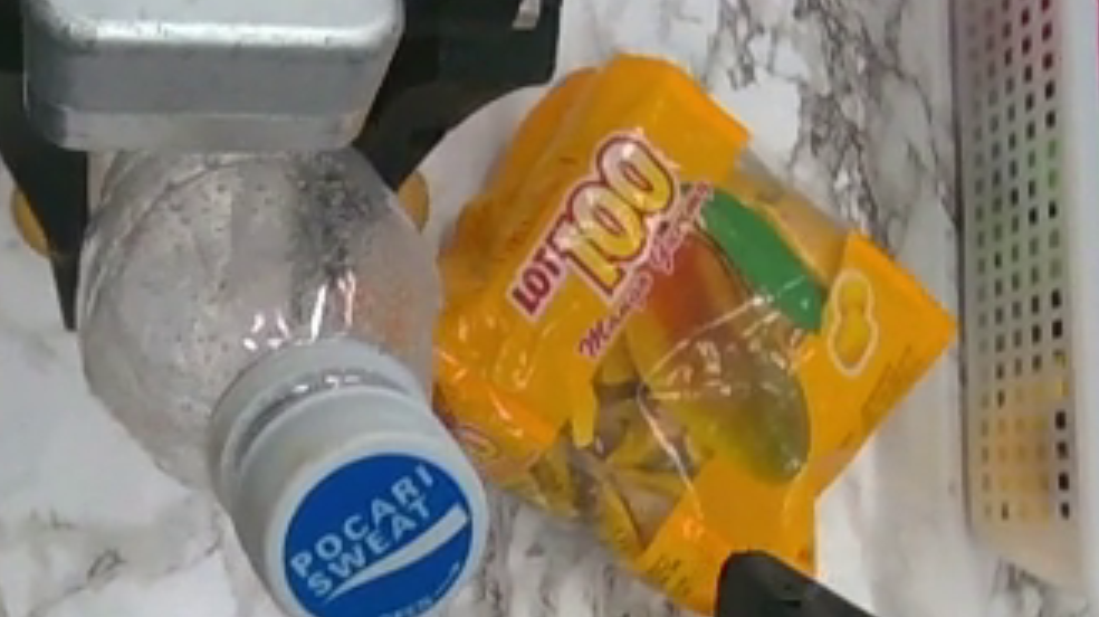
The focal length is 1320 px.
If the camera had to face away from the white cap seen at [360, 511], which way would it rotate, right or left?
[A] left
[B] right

B

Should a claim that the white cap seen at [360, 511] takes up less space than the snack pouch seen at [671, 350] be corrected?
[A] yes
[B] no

B

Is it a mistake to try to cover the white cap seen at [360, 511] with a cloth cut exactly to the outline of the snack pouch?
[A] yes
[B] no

B

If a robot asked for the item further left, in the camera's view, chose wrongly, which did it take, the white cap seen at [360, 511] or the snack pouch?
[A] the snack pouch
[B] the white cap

A

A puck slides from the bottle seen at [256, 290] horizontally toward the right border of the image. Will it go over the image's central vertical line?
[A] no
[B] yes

B

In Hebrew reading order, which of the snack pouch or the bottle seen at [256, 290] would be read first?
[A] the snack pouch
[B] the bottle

A

